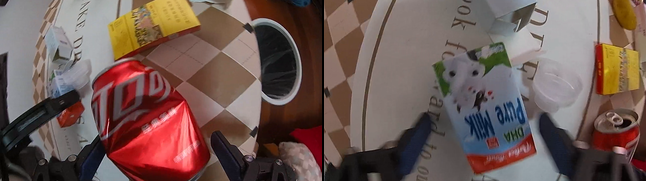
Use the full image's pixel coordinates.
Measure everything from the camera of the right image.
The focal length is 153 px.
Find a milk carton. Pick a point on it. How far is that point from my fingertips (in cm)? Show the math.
Where the fingertips would meet: pixel (484, 111), depth ≈ 13.1 cm
Milk carton: pixel (483, 104), depth ≈ 9.2 cm
Forward = object depth - fingertip depth = 9.2 - 13.1 = -3.9 cm
Right of the fingertips ≈ -0.1 cm
Down from the fingertips ≈ -1.5 cm
Distance = √(forward² + right² + down²) = √((-3.9)² + (-0.1)² + (-1.5)²) = 4.2 cm
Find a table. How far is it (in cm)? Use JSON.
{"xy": [384, 57], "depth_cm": 12.0}
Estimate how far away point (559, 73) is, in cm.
13.6
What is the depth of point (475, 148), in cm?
9.2
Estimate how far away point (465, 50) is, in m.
0.128
